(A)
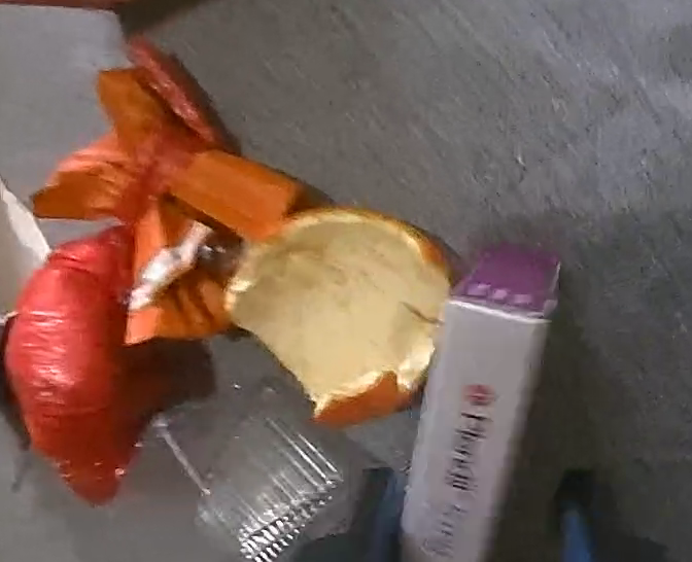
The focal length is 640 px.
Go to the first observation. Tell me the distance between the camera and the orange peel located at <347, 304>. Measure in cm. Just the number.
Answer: 13.1
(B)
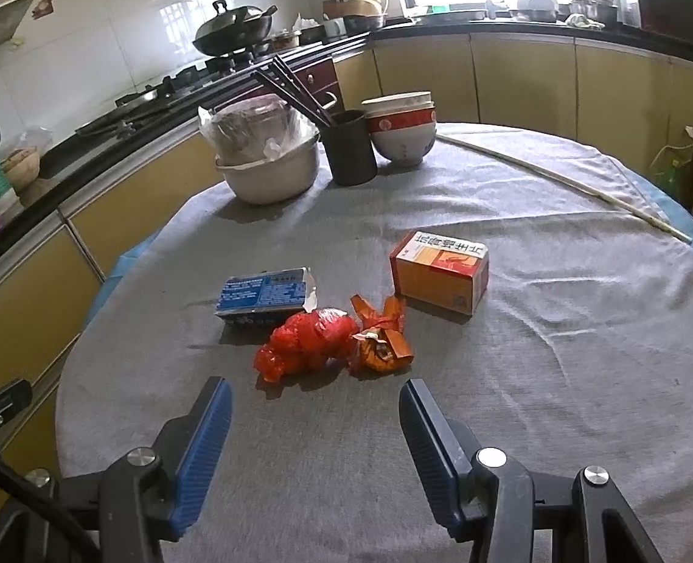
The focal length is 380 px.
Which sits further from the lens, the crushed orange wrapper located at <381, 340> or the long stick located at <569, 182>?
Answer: long stick
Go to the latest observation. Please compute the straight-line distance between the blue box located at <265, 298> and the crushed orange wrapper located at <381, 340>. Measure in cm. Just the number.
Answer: 11.8
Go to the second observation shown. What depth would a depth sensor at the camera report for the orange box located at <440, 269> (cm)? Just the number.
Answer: 31.7
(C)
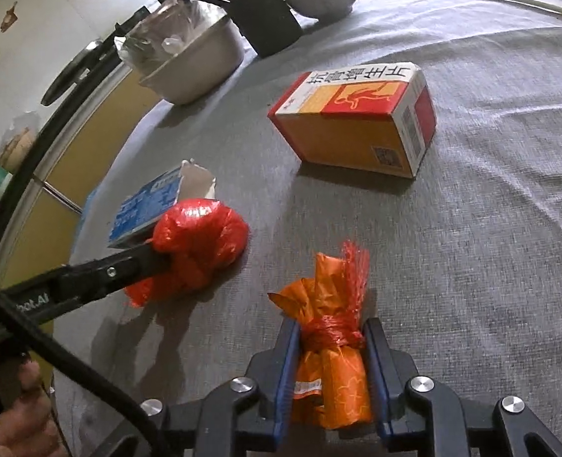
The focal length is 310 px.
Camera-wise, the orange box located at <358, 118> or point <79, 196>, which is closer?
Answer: orange box located at <358, 118>
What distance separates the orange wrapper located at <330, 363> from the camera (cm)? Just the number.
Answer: 9.2
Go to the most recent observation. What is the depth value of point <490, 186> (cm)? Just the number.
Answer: 12.5
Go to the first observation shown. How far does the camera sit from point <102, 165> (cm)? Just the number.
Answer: 15.5
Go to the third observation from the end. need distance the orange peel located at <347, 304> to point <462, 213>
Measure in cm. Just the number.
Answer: 3.3
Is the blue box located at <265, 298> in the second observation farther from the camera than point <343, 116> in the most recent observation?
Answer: yes
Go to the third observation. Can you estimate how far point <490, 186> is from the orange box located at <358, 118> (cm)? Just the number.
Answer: 7.5
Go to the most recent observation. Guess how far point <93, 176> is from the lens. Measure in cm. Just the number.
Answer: 56.6
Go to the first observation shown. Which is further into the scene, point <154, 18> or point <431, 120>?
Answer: point <154, 18>
